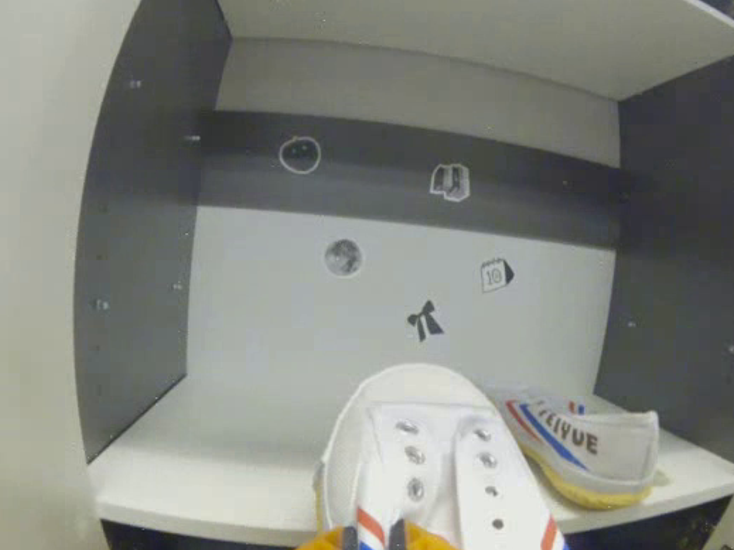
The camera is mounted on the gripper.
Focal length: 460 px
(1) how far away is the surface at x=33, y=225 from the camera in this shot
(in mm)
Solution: It's roughly 158mm from the lens.
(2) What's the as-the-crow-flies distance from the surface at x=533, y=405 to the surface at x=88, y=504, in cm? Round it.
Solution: ~33cm
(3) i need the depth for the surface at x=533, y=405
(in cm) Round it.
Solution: The camera is 33cm from the surface at x=533, y=405.
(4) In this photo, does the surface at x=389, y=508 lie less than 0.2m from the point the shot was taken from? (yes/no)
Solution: yes
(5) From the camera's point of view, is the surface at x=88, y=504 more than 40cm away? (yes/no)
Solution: no
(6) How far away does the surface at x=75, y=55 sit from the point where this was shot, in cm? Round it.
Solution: Approximately 16cm.
